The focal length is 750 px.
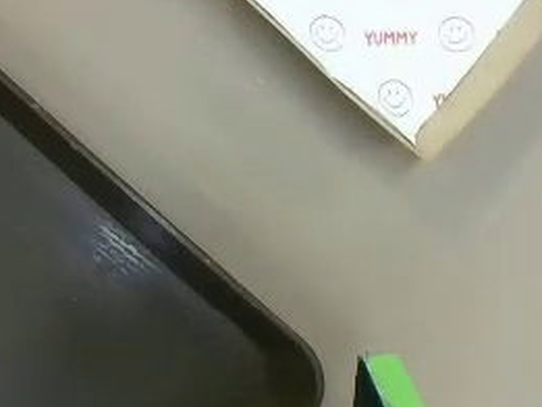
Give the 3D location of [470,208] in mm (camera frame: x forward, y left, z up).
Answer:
(362, -98, -3)

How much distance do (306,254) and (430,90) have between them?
0.099 meters

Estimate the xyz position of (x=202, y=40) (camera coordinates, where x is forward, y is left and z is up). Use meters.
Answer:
(0.347, 0.031, 0.077)

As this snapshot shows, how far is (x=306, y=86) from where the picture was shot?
0.352m

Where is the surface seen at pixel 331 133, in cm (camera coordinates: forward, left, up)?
(35.4, -2.9, 3.2)

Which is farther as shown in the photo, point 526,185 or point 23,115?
point 526,185

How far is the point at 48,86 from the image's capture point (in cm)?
34.2

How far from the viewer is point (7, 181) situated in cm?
33.8

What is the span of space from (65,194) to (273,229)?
0.324 ft

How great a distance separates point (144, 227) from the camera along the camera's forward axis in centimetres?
34.3

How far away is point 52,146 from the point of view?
1.105 feet

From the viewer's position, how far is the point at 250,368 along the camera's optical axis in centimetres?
35.4

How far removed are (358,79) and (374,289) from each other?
0.327 ft

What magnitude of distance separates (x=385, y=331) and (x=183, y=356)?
9.8 cm

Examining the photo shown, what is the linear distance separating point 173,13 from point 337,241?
0.437 feet

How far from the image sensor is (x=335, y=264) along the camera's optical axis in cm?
35.8

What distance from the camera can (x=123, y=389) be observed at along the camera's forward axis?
349 millimetres

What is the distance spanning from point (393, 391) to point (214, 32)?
251mm

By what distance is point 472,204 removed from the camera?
0.362 metres
